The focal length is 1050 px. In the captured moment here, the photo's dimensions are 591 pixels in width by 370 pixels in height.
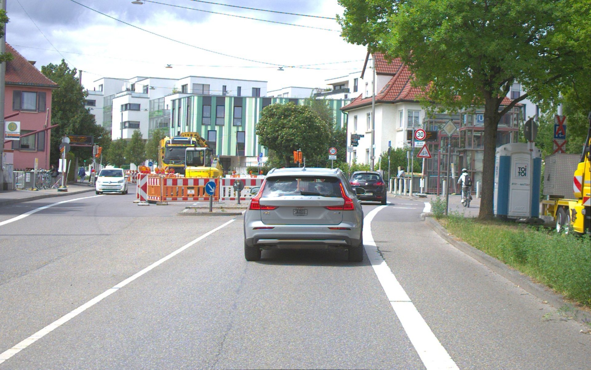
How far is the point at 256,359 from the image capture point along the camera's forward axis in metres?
8.30

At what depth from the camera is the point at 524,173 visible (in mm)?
29820

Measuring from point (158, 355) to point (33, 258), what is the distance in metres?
8.95

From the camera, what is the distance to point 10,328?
9810 millimetres

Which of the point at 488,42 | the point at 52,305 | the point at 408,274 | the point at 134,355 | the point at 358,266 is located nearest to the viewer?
the point at 134,355

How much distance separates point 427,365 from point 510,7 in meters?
18.3

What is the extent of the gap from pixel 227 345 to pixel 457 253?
33.0ft

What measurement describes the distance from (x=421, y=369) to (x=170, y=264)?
27.6 feet

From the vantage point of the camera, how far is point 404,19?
84.4ft

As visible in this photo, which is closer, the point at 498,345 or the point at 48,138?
the point at 498,345

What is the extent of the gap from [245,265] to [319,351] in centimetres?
735

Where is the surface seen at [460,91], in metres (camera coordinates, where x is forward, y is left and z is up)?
(32.59, -5.15, 2.76)

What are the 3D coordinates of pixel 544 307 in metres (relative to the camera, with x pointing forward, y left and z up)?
(11.55, -2.74, -1.37)

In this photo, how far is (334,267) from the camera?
1569cm

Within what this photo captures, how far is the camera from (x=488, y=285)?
13.6m

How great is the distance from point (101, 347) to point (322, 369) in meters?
1.98

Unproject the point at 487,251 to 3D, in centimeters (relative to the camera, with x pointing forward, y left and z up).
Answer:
(1789, -329, -118)

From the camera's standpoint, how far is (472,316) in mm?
10741

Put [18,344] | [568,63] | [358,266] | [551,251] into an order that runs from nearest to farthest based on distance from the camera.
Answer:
1. [18,344]
2. [551,251]
3. [358,266]
4. [568,63]

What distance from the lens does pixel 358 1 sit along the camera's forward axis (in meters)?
28.4

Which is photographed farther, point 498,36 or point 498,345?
point 498,36

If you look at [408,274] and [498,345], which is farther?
[408,274]

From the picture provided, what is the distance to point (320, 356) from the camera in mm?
8426
